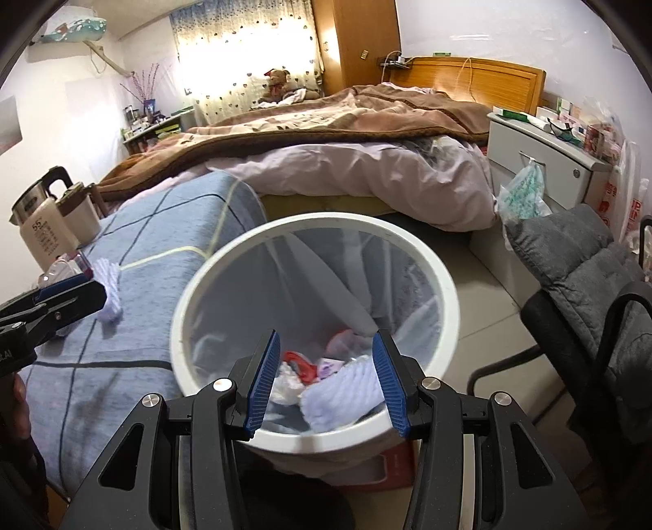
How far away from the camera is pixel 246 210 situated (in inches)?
19.17

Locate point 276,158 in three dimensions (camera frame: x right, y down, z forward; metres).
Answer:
(-0.129, -0.309, 0.610)

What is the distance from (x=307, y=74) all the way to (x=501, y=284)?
2636mm

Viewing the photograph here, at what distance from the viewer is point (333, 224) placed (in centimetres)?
28.2

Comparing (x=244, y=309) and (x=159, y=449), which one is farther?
(x=244, y=309)

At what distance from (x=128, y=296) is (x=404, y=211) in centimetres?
73.7

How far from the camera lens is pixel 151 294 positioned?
225 mm

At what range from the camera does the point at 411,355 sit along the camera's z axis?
22.7 cm

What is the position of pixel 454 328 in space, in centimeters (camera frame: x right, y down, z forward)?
(9.0, 3.7, 15.6)

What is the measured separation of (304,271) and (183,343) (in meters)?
0.17

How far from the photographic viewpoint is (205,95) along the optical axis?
1.97m

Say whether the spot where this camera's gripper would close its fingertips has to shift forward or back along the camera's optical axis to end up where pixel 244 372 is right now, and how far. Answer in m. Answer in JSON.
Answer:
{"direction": "back", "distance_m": 0.043}

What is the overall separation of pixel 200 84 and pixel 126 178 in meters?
2.16

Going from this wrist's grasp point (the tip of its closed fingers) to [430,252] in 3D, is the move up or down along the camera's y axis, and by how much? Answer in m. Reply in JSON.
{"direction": "up", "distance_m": 0.057}

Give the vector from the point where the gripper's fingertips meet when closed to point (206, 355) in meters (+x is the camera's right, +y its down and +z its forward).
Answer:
(-0.107, 0.037, 0.072)

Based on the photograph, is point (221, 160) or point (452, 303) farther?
point (221, 160)

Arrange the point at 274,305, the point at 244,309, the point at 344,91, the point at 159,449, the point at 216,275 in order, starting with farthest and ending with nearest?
the point at 344,91
the point at 274,305
the point at 244,309
the point at 216,275
the point at 159,449

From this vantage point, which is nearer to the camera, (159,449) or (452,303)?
(159,449)

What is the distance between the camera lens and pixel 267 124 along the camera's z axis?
1.19 meters

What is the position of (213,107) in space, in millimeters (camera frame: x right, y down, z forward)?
(-1196, -1803, 2080)

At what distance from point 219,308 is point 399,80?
212.7 centimetres

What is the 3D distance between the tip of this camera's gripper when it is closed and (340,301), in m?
0.20

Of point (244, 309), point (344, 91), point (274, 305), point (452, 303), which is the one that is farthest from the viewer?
point (344, 91)

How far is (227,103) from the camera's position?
209.8cm

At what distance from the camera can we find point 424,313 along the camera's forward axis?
215mm

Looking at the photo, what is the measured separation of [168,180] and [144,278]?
0.53m

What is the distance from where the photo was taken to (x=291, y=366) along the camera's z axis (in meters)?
0.29
